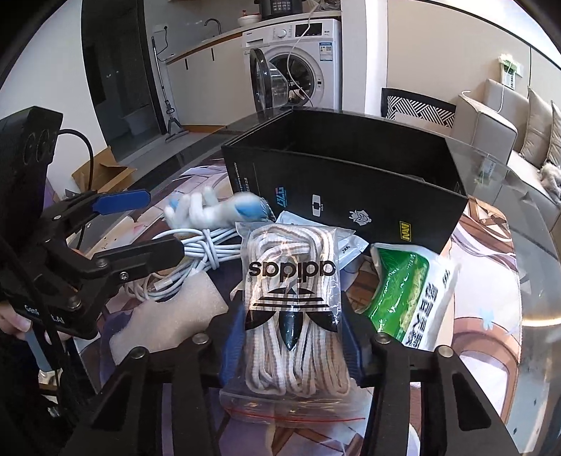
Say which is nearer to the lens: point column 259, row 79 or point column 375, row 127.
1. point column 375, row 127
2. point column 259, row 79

1. point column 375, row 127

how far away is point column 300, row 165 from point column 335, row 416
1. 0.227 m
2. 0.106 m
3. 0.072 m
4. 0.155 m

4. 0.155 m

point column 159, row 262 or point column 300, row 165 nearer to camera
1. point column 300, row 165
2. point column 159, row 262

2. point column 159, row 262

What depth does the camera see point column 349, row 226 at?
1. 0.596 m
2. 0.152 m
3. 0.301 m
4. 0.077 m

2. 0.152 m

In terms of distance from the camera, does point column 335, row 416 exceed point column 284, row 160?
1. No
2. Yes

1. No

